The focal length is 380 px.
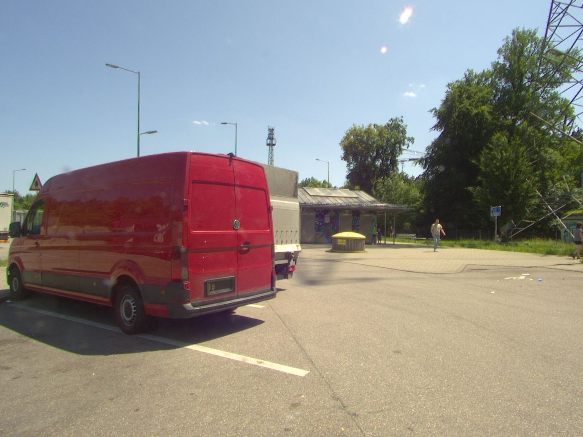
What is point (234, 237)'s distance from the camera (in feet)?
18.0

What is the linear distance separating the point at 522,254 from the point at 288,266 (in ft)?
56.0

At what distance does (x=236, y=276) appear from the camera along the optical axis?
18.1 feet

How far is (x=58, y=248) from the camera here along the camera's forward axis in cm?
692

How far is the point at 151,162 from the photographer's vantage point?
546 cm

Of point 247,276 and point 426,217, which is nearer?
point 247,276

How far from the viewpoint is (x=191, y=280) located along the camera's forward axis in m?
4.93

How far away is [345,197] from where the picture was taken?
30.8 m

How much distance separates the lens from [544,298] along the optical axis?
8019 mm

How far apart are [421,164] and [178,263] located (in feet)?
172

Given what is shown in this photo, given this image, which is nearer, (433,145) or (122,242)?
(122,242)

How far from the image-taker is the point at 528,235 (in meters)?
47.1

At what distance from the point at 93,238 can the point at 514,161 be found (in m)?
34.2

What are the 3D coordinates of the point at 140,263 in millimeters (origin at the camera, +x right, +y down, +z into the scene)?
(-2091, 592, 5274)

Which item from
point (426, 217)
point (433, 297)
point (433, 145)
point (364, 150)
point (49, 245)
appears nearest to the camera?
point (49, 245)

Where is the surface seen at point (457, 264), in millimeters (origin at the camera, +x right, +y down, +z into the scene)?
(6973, 1847, 15682)

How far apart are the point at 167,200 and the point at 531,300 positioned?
7487 mm

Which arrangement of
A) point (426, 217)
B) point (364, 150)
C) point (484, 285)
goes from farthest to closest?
point (364, 150)
point (426, 217)
point (484, 285)

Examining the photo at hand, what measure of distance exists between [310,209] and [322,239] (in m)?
3.06

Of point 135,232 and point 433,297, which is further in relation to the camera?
point 433,297

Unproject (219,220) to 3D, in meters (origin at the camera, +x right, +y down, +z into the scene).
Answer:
(-1.01, 0.03, 5.31)

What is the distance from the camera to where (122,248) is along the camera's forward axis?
18.4 ft

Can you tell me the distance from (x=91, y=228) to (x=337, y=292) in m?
5.37
